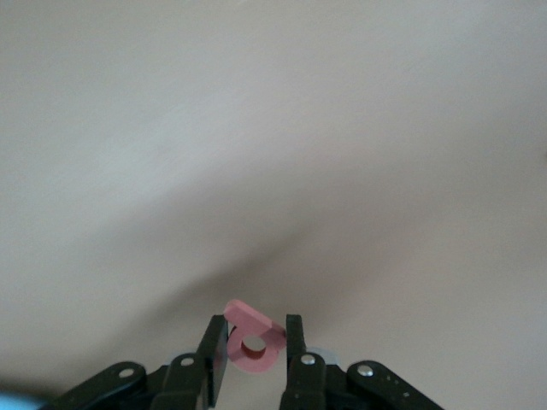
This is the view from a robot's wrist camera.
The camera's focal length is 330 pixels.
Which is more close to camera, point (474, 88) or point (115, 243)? Point (115, 243)
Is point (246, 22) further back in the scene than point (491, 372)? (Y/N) N
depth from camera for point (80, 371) 23.0 centimetres
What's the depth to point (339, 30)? 24.6 centimetres
